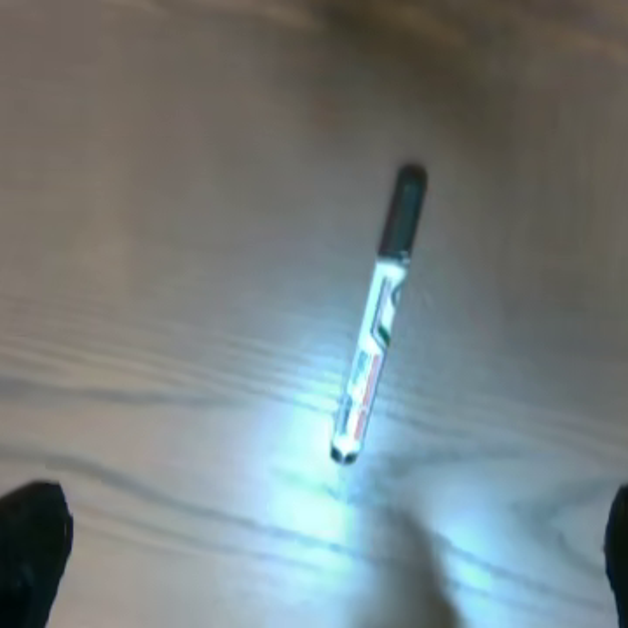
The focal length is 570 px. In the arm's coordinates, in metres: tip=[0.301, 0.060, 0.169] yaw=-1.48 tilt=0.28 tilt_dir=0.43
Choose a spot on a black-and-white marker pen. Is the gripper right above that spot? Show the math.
Black-and-white marker pen: at (375, 323)
Where the gripper would land: (362, 322)
Gap right in the image ≈ 0.006 m
Gap up in the image ≈ -0.001 m
Image right, in the arm's axes = (cos(yaw), sin(yaw)) = (cos(-1.48), sin(-1.48)) = (0.091, -0.996)
Image up, in the arm's axes = (-sin(yaw), cos(yaw)) = (0.996, 0.091)
Move = gap right × image right + gap up × image up = 0.006 × (0.091, -0.996) + (-0.001) × (0.996, 0.091) = (0.000, -0.006) m
New position = tip + move = (0.301, 0.060) + (0.000, -0.006) = (0.301, 0.054) m
Length of the move = √(0.000² + (-0.006)²) = 0.006 m
Lined up (within 0.02 m)? 0.006 < 0.02, so yes
